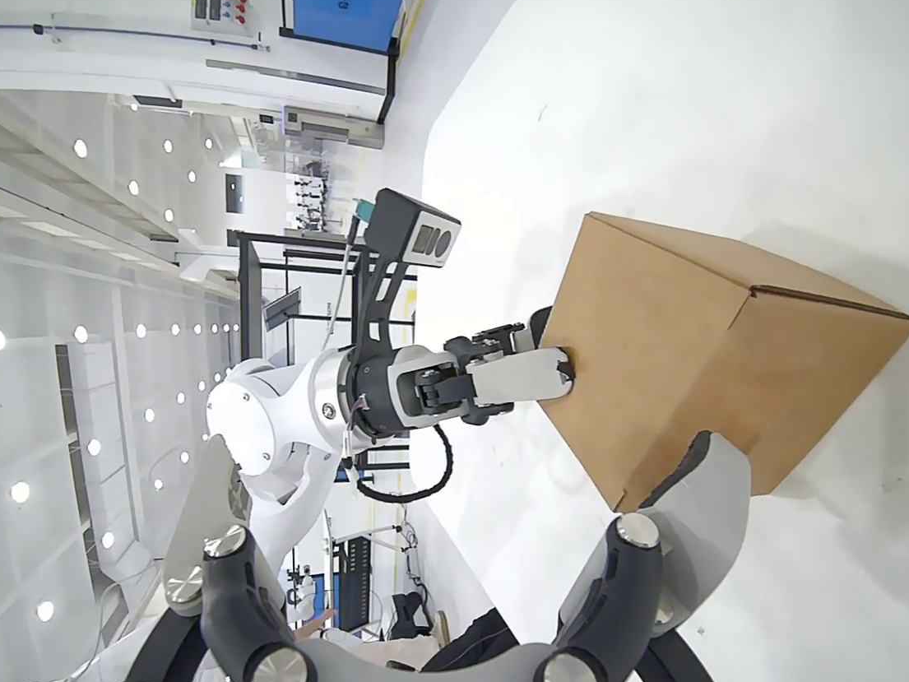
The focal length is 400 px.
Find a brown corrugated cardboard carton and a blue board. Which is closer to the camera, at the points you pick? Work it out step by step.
Brown corrugated cardboard carton: at (684, 332), depth ≈ 11.2 cm
Blue board: at (345, 16), depth ≈ 258.5 cm
Comparison: 11.2 < 258.5
Closer: brown corrugated cardboard carton
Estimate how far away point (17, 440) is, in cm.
336.4
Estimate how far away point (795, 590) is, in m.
0.14
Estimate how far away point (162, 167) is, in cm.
429.9
